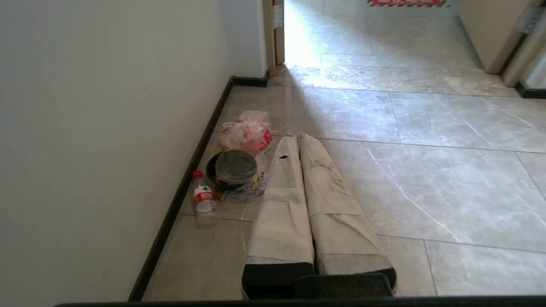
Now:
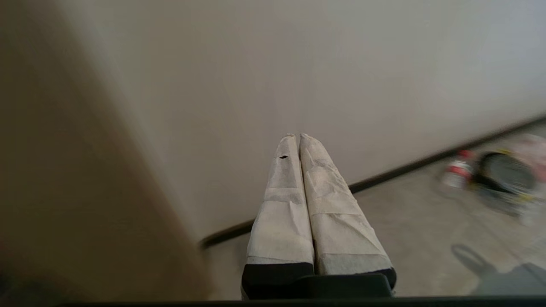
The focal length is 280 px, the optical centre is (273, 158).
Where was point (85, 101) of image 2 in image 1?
out of view
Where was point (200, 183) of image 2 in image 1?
[116, 193]
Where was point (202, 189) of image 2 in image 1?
[121, 199]
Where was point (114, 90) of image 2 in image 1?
out of view
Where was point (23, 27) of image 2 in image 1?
out of view
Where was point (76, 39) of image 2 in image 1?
out of view
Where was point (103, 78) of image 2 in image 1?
out of view
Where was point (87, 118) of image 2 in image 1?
out of view
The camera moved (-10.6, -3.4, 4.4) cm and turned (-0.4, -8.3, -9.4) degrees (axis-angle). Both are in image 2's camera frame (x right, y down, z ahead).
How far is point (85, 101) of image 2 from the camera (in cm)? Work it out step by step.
In image 1: out of view, so can't triangulate
Estimated depth ≈ 41.3 cm
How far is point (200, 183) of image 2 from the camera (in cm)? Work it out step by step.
In image 1: (116, 193)
Lens distortion: small
With the camera's turn undone = (116, 193) rotated by (0.4, 8.3, 9.4) degrees = (162, 168)
Disparity in x = 162 − 200 = -38 px
Pixels from centre = 162 − 273 = -111 px
Depth = (focal length × move right − pixels from centre × move ahead) ÷ disparity = (280 × (-10.6) − (-111) × 4.4) ÷ (-38) = (-2968 − (-488.4)) ÷ (-38) = -2479.6 ÷ (-38) = 65.3 cm
